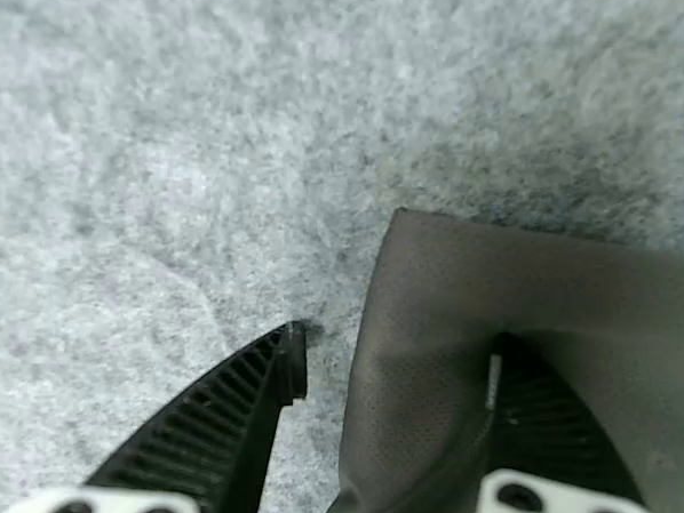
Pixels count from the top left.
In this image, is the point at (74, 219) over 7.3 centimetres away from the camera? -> Yes
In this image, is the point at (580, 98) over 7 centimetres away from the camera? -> Yes
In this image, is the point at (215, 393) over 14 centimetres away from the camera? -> No
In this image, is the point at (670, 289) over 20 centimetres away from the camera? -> No
